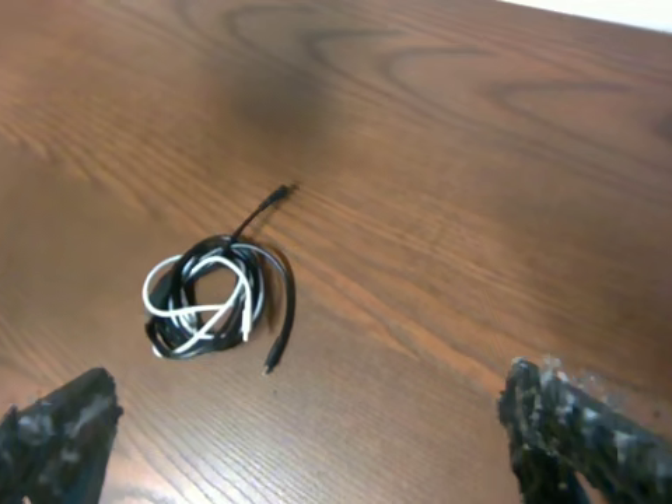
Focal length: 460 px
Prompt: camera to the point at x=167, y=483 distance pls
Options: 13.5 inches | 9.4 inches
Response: 13.5 inches

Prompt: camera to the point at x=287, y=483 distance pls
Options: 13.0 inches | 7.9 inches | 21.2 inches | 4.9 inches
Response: 13.0 inches

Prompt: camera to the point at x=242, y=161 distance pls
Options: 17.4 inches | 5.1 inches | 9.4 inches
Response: 17.4 inches

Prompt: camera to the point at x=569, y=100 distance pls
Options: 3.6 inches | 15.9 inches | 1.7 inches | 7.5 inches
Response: 15.9 inches

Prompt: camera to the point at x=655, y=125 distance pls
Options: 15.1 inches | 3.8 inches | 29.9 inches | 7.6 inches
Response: 15.1 inches

